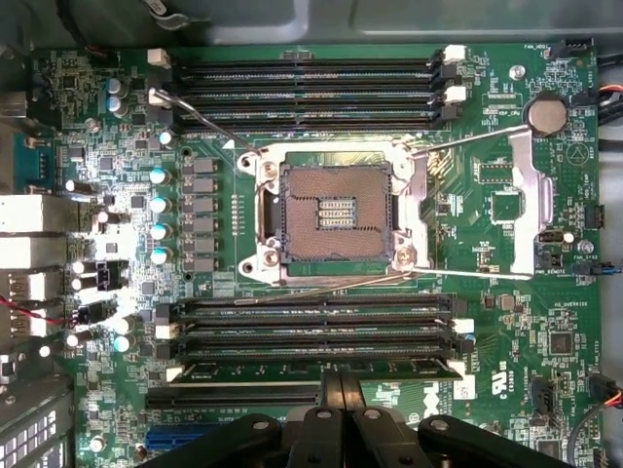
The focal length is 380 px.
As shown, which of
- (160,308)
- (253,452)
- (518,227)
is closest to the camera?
(253,452)

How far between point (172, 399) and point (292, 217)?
0.371ft

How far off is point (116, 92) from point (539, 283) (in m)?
0.246

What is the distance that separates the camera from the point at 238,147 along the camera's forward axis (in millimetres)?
206

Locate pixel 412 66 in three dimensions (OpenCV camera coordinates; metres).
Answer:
(0.054, -0.091, 0.201)

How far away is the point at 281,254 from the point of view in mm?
201

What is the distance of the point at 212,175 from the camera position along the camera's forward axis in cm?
20.5

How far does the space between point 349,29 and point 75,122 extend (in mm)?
155

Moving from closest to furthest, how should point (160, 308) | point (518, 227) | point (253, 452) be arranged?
1. point (253, 452)
2. point (518, 227)
3. point (160, 308)

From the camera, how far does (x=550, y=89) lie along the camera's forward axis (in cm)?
20.6

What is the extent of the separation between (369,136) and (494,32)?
8.5 centimetres

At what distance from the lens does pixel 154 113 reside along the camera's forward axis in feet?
0.657

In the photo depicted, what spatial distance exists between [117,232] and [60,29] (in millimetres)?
103

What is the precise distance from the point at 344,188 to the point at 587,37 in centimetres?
15.3

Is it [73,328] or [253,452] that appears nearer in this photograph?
[253,452]

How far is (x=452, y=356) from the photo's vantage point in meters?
0.202

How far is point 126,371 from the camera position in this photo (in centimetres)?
20.6

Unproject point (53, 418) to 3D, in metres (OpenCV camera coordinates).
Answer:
(-0.129, 0.090, 0.190)

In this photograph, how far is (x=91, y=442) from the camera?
20.4cm

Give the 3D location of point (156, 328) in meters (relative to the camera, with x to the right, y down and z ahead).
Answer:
(-0.076, 0.044, 0.187)

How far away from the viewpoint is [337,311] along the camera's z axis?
0.204 meters

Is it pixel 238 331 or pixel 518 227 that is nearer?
pixel 518 227

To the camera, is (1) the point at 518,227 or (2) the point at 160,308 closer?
(1) the point at 518,227
